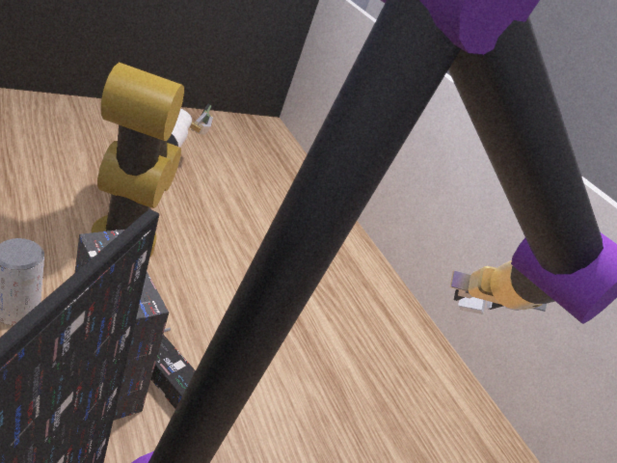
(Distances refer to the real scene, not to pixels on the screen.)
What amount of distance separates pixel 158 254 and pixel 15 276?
315 millimetres

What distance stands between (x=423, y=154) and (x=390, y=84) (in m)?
0.89

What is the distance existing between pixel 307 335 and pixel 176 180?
49.6cm

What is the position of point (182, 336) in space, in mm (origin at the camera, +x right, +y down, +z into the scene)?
(-208, 173, 886)

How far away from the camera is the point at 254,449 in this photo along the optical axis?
30.29 inches

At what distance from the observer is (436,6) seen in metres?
0.28

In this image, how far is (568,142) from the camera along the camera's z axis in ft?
1.19

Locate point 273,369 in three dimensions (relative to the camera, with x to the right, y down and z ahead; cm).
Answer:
(-5.9, 23.0, 89.7)

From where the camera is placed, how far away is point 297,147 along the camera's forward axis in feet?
5.20

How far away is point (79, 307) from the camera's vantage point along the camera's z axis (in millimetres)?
297

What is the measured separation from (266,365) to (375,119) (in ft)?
0.69

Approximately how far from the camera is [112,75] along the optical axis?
30.14 inches

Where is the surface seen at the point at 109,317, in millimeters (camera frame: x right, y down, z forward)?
(-132, 57, 353)

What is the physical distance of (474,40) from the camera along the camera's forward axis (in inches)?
11.35

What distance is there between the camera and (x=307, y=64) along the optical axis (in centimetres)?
156.4

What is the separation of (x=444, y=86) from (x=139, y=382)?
81.5 centimetres

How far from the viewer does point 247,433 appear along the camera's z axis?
0.79 m

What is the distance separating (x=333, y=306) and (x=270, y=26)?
2.766 feet
